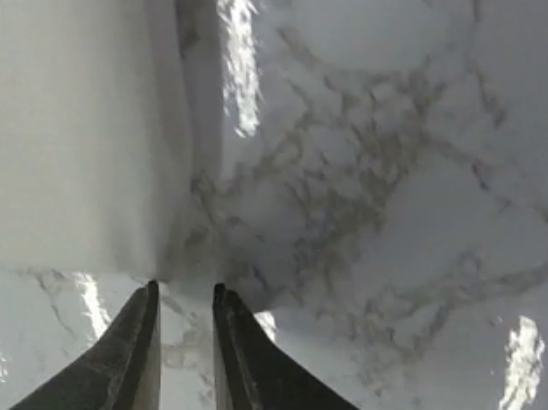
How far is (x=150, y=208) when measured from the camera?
14.2 centimetres

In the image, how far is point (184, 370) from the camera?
0.554ft

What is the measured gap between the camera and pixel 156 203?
0.460ft

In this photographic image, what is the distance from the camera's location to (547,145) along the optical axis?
112 mm

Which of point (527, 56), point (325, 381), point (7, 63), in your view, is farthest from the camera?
point (325, 381)

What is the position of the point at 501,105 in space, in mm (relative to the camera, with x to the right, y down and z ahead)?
(35, -15, 110)

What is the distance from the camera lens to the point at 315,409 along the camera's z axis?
0.084 meters

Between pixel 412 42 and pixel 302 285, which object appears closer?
pixel 412 42

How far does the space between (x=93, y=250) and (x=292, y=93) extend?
0.064 metres

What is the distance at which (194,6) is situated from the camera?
0.117 m

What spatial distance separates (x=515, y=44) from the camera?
105 millimetres

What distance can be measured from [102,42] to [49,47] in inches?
0.47

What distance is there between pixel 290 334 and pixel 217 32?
68 mm

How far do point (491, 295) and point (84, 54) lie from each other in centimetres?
8.7

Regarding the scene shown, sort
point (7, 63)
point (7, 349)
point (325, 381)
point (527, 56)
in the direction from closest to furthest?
point (527, 56)
point (7, 63)
point (325, 381)
point (7, 349)

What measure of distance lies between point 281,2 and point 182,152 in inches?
1.44

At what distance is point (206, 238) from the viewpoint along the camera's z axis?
144mm

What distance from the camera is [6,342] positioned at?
0.188 meters

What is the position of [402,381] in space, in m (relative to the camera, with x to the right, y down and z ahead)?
(0.027, 0.037, 0.147)

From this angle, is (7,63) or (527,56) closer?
(527,56)

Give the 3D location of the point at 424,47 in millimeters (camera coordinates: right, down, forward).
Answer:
(23, -24, 109)

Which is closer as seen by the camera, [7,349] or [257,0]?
[257,0]
